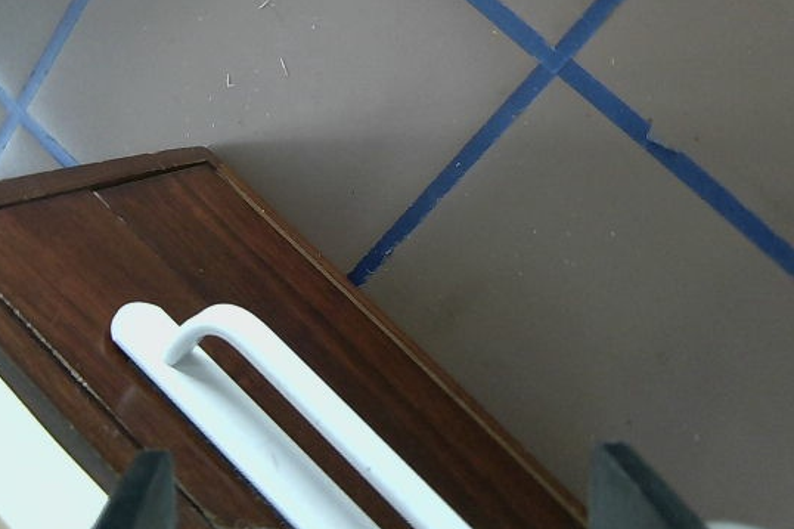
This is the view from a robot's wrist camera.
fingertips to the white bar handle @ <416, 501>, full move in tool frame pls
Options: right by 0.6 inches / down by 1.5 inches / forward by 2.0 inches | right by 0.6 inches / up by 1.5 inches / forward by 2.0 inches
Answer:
right by 0.6 inches / down by 1.5 inches / forward by 2.0 inches
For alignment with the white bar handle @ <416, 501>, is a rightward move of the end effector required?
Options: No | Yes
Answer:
Yes
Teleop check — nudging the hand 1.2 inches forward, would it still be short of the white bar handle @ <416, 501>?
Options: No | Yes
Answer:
Yes
